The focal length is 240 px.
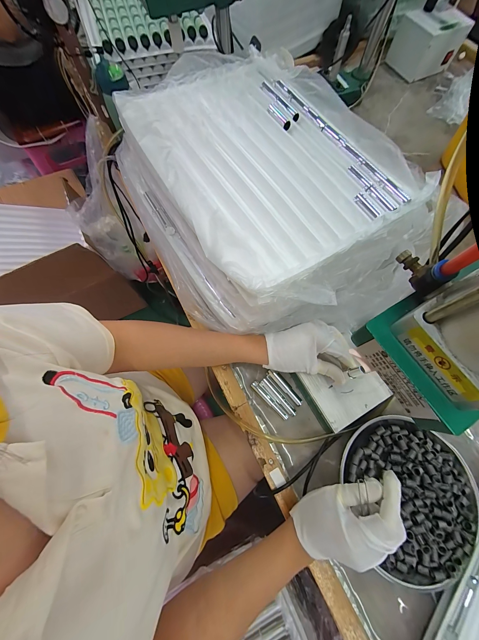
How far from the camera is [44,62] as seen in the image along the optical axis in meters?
0.786

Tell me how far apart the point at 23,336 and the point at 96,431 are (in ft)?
0.374

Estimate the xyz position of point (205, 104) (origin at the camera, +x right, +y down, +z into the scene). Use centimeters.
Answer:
(-5.5, -36.3, 40.2)

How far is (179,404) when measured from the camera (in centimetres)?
46.2

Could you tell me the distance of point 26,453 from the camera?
6.39 inches

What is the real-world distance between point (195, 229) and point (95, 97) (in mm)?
594

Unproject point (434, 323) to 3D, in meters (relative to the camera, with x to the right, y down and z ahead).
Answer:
(0.130, 0.003, 0.152)

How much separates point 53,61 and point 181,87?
727mm

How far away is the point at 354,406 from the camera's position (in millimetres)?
361

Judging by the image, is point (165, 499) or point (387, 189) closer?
point (165, 499)

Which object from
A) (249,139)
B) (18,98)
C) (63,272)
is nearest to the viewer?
(249,139)

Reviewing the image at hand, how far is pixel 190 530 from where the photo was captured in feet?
1.207

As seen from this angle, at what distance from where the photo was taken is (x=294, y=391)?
1.326ft

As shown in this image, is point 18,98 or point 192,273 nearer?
point 192,273

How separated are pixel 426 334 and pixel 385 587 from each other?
421 millimetres

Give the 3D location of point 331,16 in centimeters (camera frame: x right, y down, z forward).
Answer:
(26.6, -87.0, 66.9)

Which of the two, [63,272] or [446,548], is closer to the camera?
[446,548]

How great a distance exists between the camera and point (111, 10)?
649mm

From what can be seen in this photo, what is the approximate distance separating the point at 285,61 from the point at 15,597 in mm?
750

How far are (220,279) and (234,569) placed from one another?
0.387 m

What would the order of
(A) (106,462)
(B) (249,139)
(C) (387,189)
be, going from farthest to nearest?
(B) (249,139)
(C) (387,189)
(A) (106,462)

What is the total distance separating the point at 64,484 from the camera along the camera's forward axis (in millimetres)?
186

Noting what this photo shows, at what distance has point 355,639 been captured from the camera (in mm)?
284
